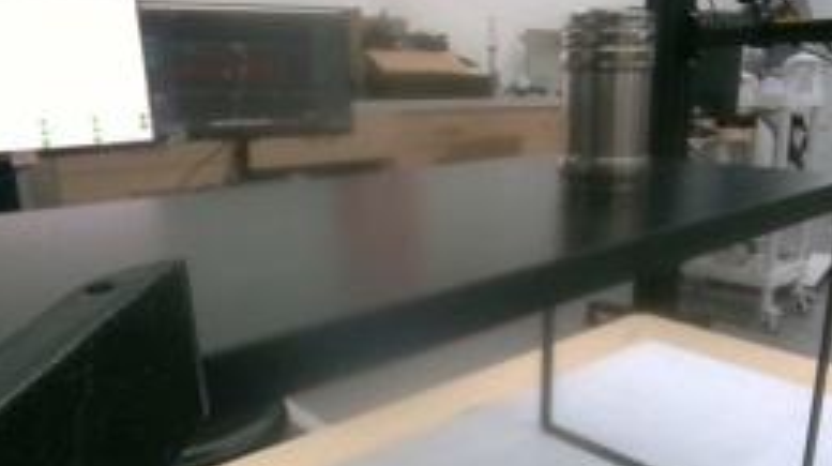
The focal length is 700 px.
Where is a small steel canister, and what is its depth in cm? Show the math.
Pixel: (608, 33)
Endpoints: (605, 187), (609, 11)
Span in pixels = sqrt((609 - 605)^2 + (187 - 11)^2) = 176 px
Actual span ≈ 7.5 cm
Depth = focal length * actual span / span in pixels = 700 * 7.5 / 176 = 29.8 cm
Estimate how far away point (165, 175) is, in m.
2.31
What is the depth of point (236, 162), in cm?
185.2
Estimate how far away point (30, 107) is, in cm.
139.1
